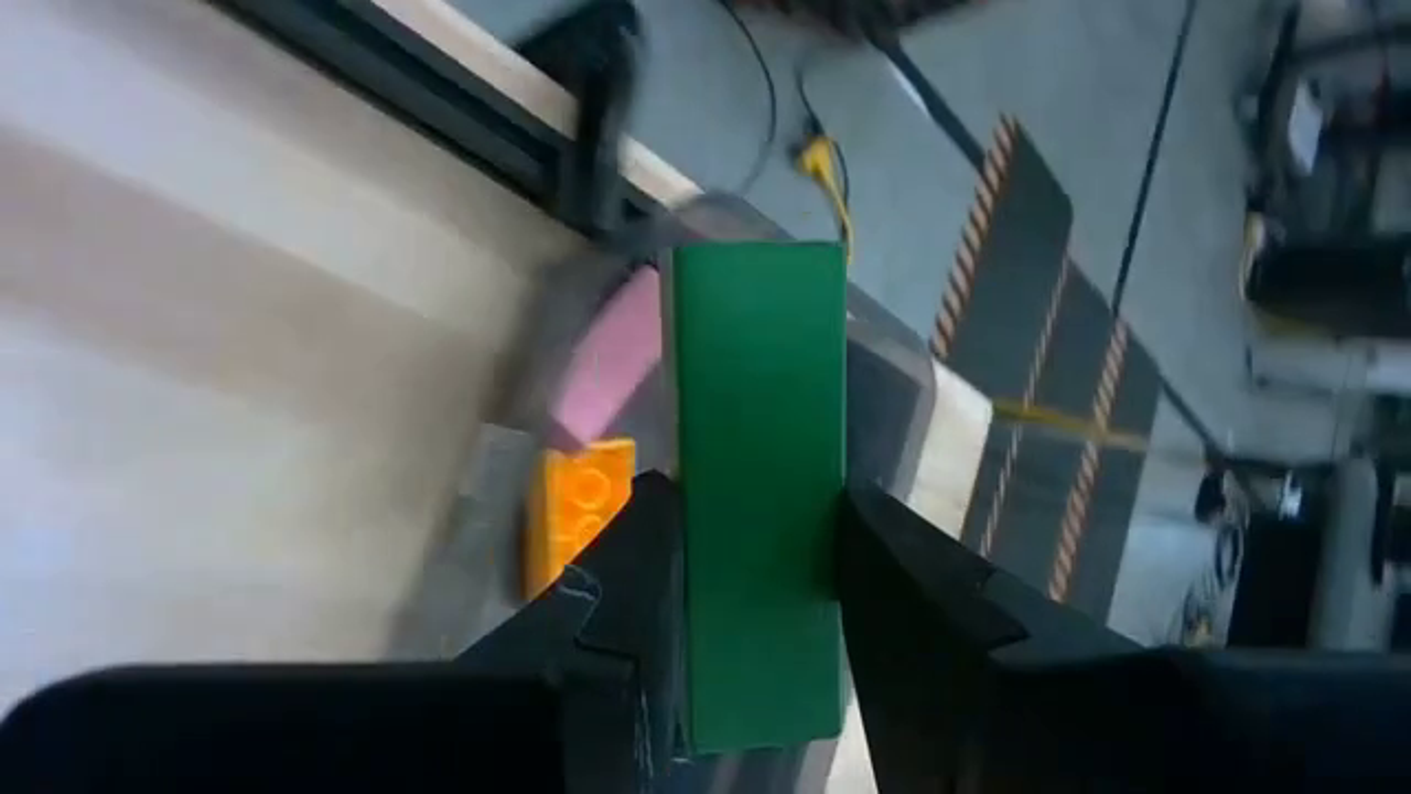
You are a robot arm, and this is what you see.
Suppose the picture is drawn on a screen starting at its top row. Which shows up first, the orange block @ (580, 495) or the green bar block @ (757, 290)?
The green bar block
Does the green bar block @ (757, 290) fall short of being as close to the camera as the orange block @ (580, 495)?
No
